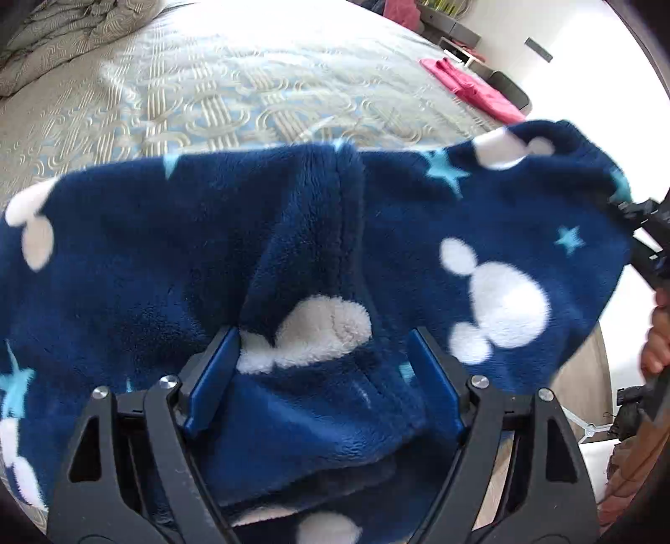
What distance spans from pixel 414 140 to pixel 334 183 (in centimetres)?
20.6

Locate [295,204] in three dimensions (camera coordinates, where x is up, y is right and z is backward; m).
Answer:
(0.030, -0.014, -0.120)

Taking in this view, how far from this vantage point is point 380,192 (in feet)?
0.62

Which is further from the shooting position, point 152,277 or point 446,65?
point 446,65

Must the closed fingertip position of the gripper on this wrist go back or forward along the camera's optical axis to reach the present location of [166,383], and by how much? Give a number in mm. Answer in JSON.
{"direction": "back", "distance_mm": 63}

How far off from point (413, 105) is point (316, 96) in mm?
149

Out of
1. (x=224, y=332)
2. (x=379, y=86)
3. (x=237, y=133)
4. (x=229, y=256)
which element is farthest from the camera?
(x=379, y=86)

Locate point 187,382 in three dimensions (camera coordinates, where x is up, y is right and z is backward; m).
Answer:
(-0.039, -0.046, -0.072)

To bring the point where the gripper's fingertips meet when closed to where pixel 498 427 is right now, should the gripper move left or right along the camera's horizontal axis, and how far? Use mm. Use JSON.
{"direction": "right", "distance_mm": 50}

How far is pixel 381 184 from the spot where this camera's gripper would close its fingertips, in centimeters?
12.1

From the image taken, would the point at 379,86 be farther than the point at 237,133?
Yes

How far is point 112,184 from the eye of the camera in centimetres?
11.0

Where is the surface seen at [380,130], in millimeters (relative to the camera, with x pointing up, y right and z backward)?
(151, 63, -256)

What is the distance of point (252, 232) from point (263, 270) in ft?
0.07

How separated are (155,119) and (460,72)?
0.64m

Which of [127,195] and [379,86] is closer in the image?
[127,195]

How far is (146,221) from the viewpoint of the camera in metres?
0.12

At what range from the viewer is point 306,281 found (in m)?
0.12

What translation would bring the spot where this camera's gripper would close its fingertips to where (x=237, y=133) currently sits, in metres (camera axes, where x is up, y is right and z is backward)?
(0.156, -0.079, -0.073)

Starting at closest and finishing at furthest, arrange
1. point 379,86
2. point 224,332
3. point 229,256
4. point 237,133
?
point 224,332, point 229,256, point 237,133, point 379,86

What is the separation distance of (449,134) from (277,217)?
12.06 inches

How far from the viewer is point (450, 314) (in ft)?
0.51

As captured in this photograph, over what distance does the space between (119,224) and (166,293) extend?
0.05m

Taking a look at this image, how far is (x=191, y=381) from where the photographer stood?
0.07 metres

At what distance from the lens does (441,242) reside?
7.13 inches

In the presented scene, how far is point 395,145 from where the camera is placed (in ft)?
0.82

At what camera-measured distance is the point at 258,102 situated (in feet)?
0.75
